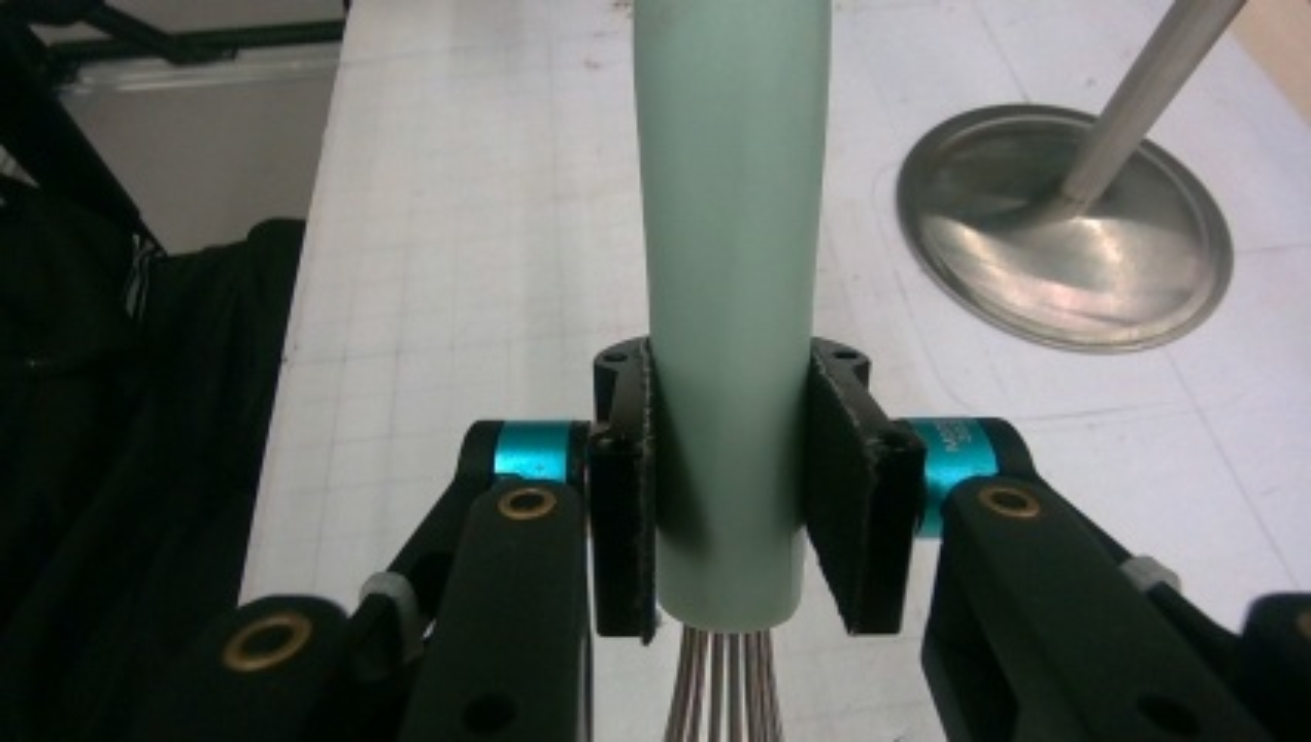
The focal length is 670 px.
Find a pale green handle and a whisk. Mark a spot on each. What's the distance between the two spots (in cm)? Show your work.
Pale green handle: pixel (731, 63), depth ≈ 7.9 cm
Whisk: pixel (725, 690), depth ≈ 10.4 cm
Offset in the image plane ≈ 8.6 cm
Depth offset = 10.4 - 7.9 = 2.5 cm
Straight-line distance = sqrt(offset in the image plane^2 + depth offset^2) = sqrt(8.6^2 + 2.5^2) = 9.0 cm
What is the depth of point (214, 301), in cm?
46.3
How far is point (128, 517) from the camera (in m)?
0.360
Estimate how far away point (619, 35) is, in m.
0.388
